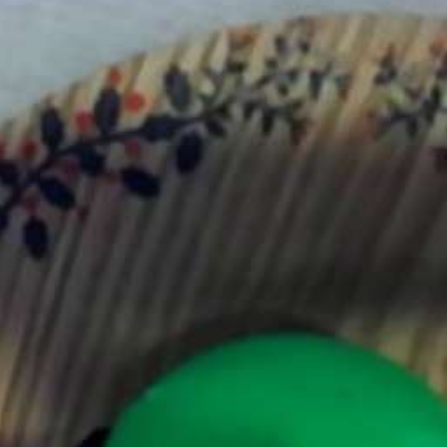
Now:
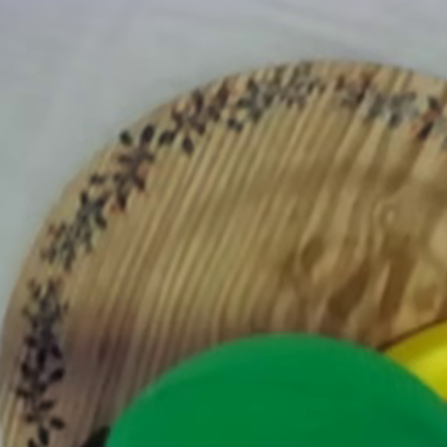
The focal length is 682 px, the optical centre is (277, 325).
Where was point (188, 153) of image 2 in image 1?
[41, 256]
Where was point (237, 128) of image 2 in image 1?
[147, 189]
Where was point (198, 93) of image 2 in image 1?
[52, 113]
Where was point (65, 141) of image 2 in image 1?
out of view
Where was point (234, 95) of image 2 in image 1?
[133, 108]
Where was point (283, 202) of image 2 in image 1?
hidden
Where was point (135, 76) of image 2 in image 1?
out of view
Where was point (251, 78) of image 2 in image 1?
[173, 63]
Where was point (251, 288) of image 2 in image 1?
out of view
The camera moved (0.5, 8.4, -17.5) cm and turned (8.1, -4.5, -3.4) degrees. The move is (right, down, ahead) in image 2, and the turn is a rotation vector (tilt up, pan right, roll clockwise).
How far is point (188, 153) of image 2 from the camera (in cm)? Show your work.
In image 1: (41, 256)
Lens distortion: too large to triangulate
Estimated depth ≈ 31.2 cm
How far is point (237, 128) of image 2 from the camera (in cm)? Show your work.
In image 1: (147, 189)
Lens distortion: too large to triangulate
Estimated depth ≈ 31.1 cm
